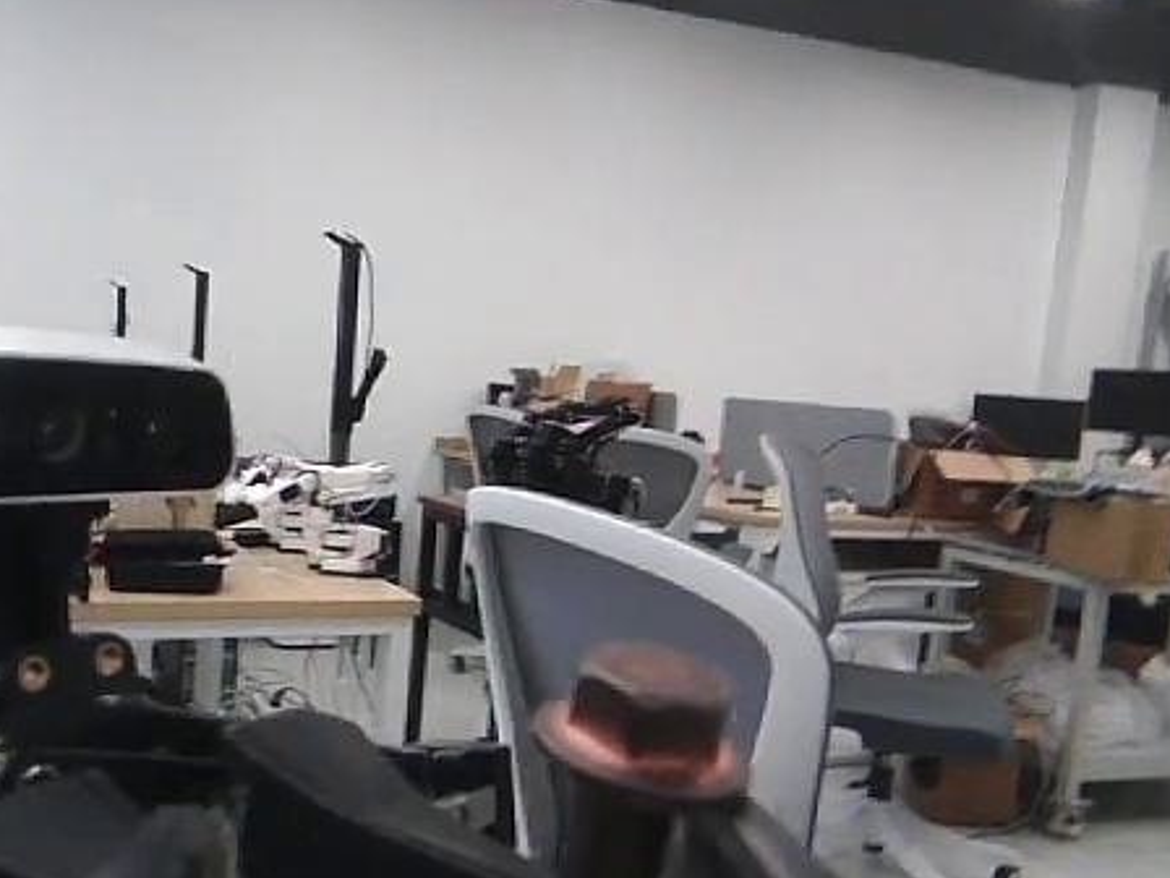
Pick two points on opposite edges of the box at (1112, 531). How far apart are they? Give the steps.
Physical size ≈ 20.6 cm
Edge pixels: (1107, 578), (1117, 497)
Apparent size = sqrt((1117 - 1107)^2 + (578 - 497)^2) = 82 px
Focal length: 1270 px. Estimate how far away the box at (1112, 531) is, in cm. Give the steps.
Depth = focal length * physical size / apparent size = 1270 * 20.6 / 82 = 319.0 cm
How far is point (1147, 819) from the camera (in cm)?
352.8
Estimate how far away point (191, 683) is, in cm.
329.6
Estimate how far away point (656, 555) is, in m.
1.025
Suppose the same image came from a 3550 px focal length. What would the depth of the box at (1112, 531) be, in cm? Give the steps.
Depth = focal length * physical size / apparent size = 3550 * 20.6 / 82 = 891.8 cm
